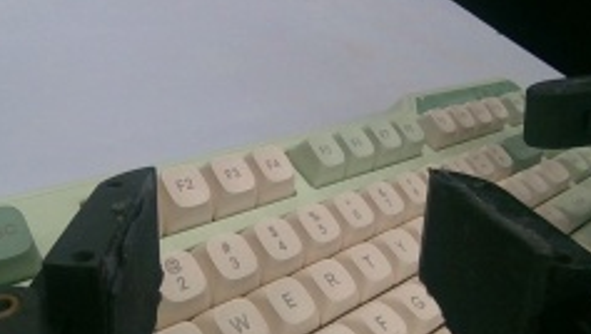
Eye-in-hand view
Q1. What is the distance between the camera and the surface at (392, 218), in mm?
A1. That's 204 mm.

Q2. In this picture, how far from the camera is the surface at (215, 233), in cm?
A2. Somewhere near 16.4 cm.

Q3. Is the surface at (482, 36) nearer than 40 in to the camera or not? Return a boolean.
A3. True

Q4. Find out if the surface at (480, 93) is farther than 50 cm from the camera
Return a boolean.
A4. False

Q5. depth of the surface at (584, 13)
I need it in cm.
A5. The camera is 91.1 cm from the surface at (584, 13).

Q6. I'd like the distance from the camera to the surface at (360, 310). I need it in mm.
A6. Looks like 165 mm.

